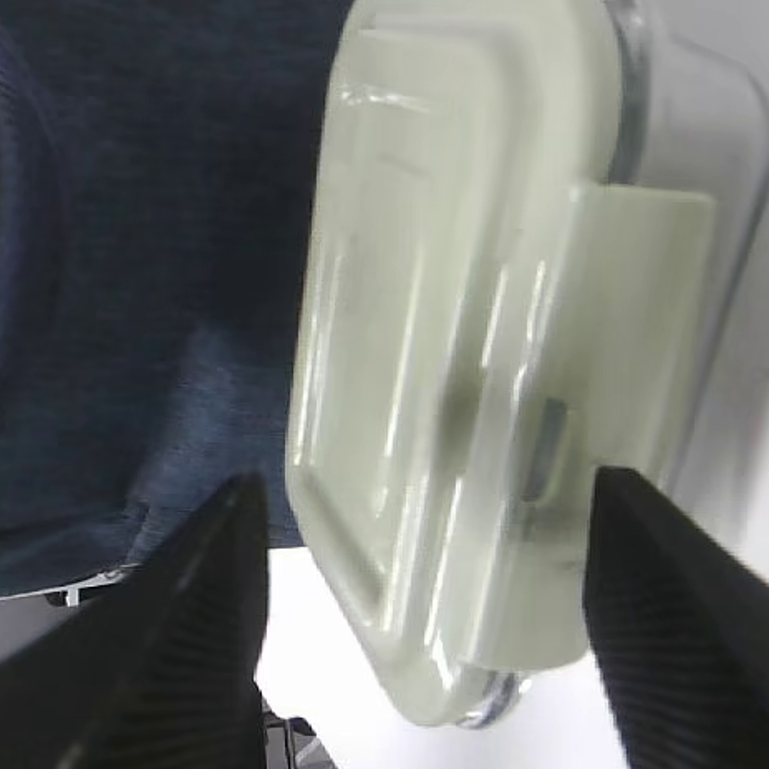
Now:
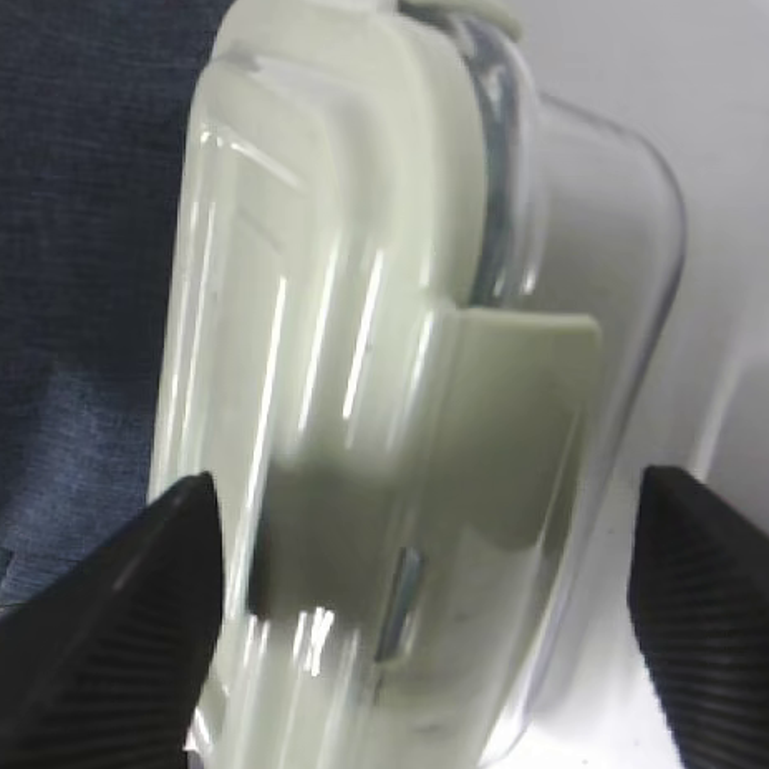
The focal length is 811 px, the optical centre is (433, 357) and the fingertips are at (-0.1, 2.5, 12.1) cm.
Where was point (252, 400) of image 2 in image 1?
[397, 311]
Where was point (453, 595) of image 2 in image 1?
[592, 437]
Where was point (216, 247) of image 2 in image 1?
[357, 192]
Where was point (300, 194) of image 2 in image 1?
[451, 122]
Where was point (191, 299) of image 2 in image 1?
[331, 243]
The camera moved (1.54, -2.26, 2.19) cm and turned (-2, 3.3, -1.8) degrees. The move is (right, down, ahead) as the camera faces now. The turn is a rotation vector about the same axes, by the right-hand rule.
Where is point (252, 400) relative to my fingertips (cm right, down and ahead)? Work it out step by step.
Match in image 1: (397, 311)
Lens distortion: small
Corrected for the turn = (397, 311) rotated by (2, -3.3, 1.8) degrees = (352, 280)
Shift in y = 280 - 400 = -120 px
Pixels from centre = 280 - 357 = -77 px
Depth = (focal length * move down - pixels from centre * move ahead) / shift = (811 * (-2.26) - (-77) * 2.19) / (-120) = (-1832.86 - (-168.63)) / (-120) = -1664.23 / (-120) = 13.9 cm
Right of the camera = (x - centre x) * depth / focal length = (252 - 433) * 13.9 / 811 = -3.1 cm
Down from the camera = (y - centre y) * depth / focal length = (400 - 357) * 13.9 / 811 = 0.7 cm
Offset = (right, down, depth) - fingertips = (-3.1, 0.7, 13.9) - (-0.1, 2.5, 12.1) = (-3.0, -1.8, 1.8) cm
Between the fingers? no
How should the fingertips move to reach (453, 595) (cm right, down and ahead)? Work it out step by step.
Match in image 1: (592, 437)
Lens distortion: small
Corrected for the turn = (592, 437) rotated by (2, -3.3, 1.8) degrees = (541, 412)
Shift in y = 412 - 595 = -183 px
Pixels from centre = 412 - 357 = 55 px
Depth = (focal length * move down - pixels from centre * move ahead) / shift = (811 * (-2.26) - 55 * 2.19) / (-183) = (-1832.86 - 120.45) / (-183) = -1953.31 / (-183) = 10.7 cm
Right of the camera = (x - centre x) * depth / focal length = (453 - 433) * 10.7 / 811 = 0.3 cm
Down from the camera = (y - centre y) * depth / focal length = (595 - 357) * 10.7 / 811 = 3.1 cm
Offset = (right, down, depth) - fingertips = (0.3, 3.1, 10.7) - (-0.1, 2.5, 12.1) = (0.4, 0.6, -1.4) cm
Between the fingers? yes
